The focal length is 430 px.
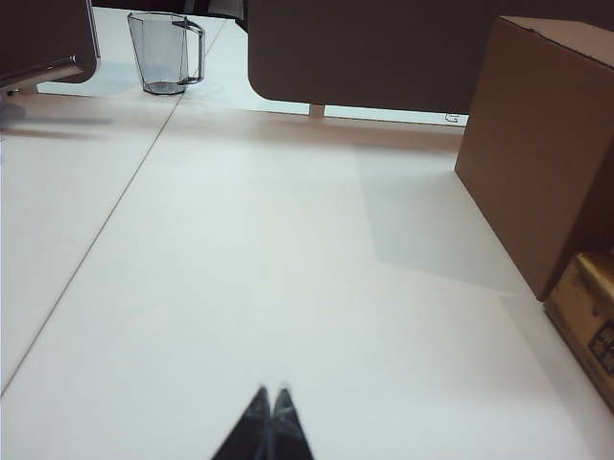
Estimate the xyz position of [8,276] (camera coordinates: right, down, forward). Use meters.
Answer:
(-0.217, 0.032, 0.309)

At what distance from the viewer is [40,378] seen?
0.807 ft

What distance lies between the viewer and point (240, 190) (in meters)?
0.443

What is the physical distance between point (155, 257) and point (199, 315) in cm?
7.5

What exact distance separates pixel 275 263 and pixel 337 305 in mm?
65

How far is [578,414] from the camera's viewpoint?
261 millimetres

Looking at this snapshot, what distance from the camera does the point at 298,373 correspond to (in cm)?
26.6

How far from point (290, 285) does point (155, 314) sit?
97mm

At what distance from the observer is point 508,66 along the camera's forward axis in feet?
1.349

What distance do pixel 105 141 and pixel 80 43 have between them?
15.9cm

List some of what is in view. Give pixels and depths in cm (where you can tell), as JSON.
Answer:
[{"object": "clear glass cup", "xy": [168, 54]}, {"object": "upright brown cardboard box", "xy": [547, 143], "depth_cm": 34.3}]

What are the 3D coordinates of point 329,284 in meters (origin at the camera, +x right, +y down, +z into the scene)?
(0.011, 0.041, 0.337)

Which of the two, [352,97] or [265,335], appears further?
[352,97]

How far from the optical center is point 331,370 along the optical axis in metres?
0.270

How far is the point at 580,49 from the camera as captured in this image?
1.032 ft

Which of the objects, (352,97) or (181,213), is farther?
(352,97)

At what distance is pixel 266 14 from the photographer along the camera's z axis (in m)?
0.558
